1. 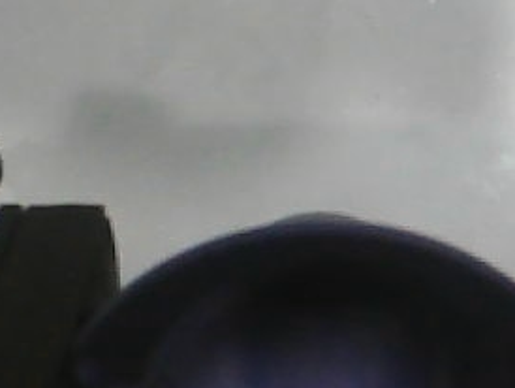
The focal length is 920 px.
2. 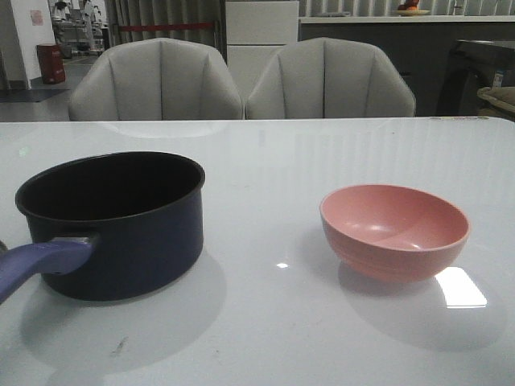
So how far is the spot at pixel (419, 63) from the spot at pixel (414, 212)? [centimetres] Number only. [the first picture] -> 2.7
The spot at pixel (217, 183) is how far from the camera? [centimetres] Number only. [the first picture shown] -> 15.9
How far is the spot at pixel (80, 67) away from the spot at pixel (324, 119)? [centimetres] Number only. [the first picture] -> 4.0
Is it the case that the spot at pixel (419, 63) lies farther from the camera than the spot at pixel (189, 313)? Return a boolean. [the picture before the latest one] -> True
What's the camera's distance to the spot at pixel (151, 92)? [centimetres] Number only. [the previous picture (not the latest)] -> 15.1
